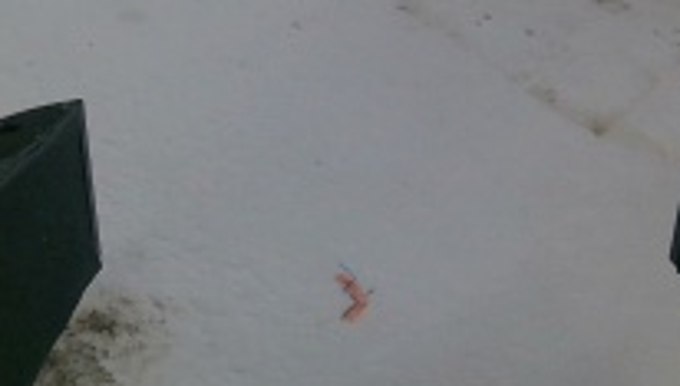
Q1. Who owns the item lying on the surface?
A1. I can't tell from the photo who owns it.

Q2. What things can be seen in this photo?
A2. Dark gripper parts, a small orange-pink item, a pale stained surface

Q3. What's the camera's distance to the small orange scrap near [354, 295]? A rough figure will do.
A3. about 149 millimeters

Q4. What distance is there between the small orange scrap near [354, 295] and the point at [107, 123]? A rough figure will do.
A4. about 73 millimeters

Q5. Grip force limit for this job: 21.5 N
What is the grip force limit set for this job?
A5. 21.5 N

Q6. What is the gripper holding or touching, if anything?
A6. It isn't holding anything

